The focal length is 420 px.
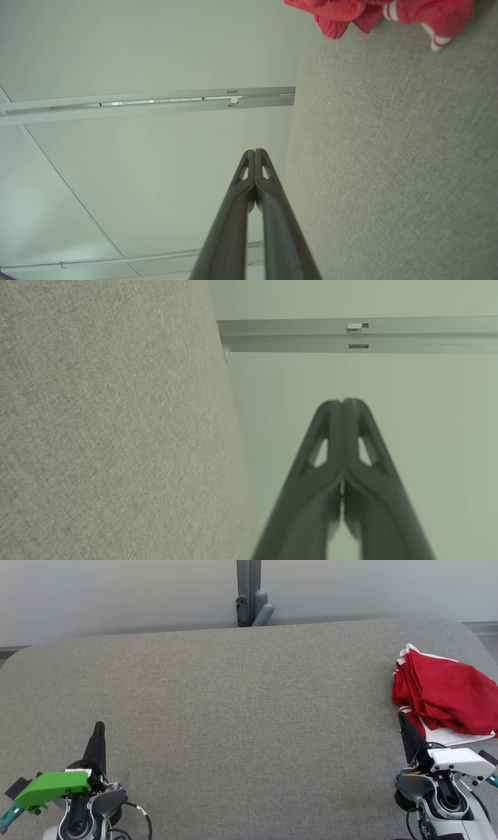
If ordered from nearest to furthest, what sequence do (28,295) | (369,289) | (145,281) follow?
(28,295)
(145,281)
(369,289)

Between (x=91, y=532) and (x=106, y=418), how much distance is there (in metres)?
0.059

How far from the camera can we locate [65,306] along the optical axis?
21.0cm

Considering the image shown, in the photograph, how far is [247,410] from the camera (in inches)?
32.22

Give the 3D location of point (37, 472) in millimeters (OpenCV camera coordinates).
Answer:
(-88, 22, 200)

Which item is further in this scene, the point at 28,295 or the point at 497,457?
the point at 497,457

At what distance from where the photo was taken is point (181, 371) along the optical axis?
0.324 metres

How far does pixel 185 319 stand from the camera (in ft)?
1.100

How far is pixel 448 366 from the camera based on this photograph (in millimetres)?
669

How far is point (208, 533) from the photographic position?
0.379 metres

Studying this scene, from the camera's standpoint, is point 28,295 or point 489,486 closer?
point 28,295

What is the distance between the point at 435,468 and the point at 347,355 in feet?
0.967

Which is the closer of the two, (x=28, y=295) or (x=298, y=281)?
(x=28, y=295)

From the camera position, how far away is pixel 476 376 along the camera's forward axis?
2.184ft

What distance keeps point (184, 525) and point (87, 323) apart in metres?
0.169

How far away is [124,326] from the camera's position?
25.6 centimetres

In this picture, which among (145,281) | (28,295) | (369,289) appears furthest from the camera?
(369,289)

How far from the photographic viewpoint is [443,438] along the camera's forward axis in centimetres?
74.0

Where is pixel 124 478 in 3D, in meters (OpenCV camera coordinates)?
(-0.068, 0.033, 0.259)

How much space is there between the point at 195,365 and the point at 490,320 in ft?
1.644

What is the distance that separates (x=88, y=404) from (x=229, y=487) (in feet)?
0.719

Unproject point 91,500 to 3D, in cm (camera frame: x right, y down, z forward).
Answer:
(-7.7, 4.1, 23.4)

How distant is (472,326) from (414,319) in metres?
0.096
